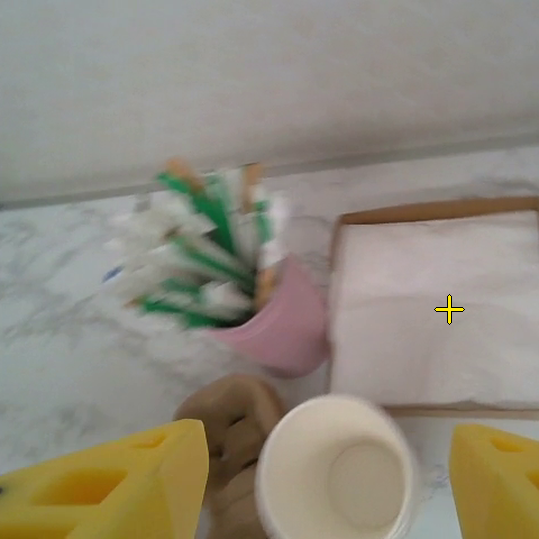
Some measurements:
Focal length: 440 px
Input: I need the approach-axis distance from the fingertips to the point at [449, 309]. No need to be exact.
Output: Around 30 centimetres
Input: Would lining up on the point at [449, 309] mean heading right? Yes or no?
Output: Yes
